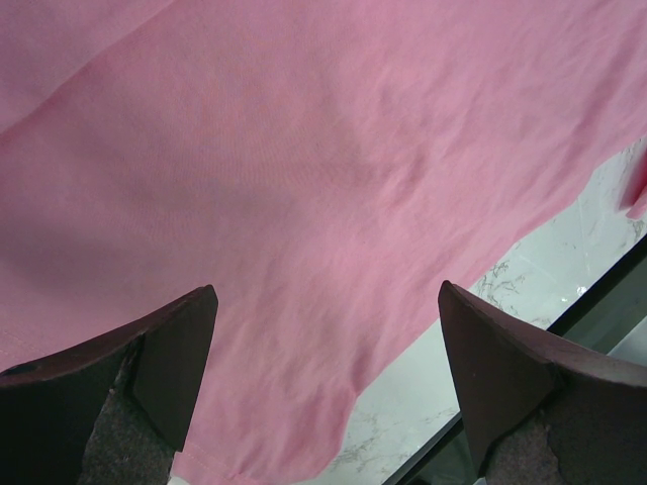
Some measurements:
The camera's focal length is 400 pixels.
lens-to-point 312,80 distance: 6 inches
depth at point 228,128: 6 inches
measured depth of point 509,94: 9 inches
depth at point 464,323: 5 inches
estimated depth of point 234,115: 6 inches
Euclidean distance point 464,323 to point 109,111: 5 inches
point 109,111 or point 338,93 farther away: point 338,93
